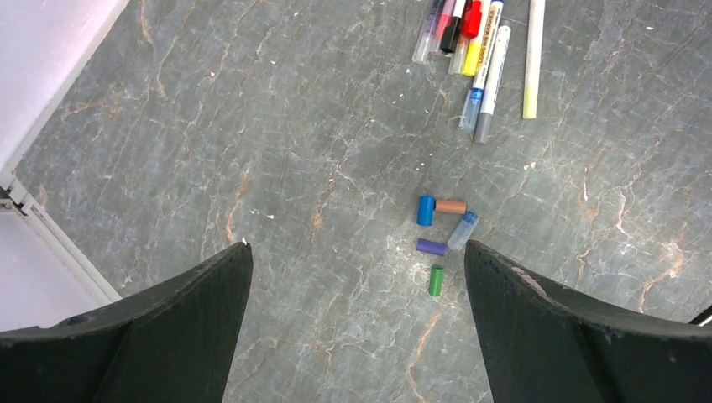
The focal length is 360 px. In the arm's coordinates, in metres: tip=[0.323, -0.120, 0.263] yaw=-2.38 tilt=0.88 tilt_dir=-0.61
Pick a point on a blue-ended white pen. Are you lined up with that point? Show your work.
Blue-ended white pen: pixel (470, 111)
Spot straight below the gripper: (414, 214)
Error right in the image ≈ 0.058 m
Error up in the image ≈ 0.106 m
Image right, in the arm's axes = (cos(yaw), sin(yaw)) = (cos(-2.38), sin(-2.38)) = (-0.724, -0.690)
Image up, in the arm's axes = (-sin(yaw), cos(yaw)) = (0.690, -0.724)
Move = error right × image right + error up × image up = 0.058 × (-0.724, -0.690) + 0.106 × (0.690, -0.724) = (0.031, -0.117) m
Goal = tip + move = (0.323, -0.120) + (0.031, -0.117) = (0.354, -0.237) m
Distance to move = √(0.031² + (-0.117)²) = 0.121 m
Lined up (within 0.02 m)? 0.121 ≥ 0.02, so no
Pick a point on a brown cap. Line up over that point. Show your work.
Brown cap: pixel (446, 206)
Spot straight below the gripper: (414, 214)
Error right in the image ≈ 0.034 m
Error up in the image ≈ 0.009 m
Image right, in the arm's axes = (cos(yaw), sin(yaw)) = (cos(-2.38), sin(-2.38)) = (-0.724, -0.690)
Image up, in the arm's axes = (-sin(yaw), cos(yaw)) = (0.690, -0.724)
Move = error right × image right + error up × image up = 0.034 × (-0.724, -0.690) + 0.009 × (0.690, -0.724) = (-0.018, -0.030) m
Goal = tip + move = (0.323, -0.120) + (-0.018, -0.030) = (0.305, -0.150) m
Distance to move = √((-0.018)² + (-0.030)²) = 0.035 m
Lined up before the move (within 0.02 m)? 0.035 ≥ 0.02, so no
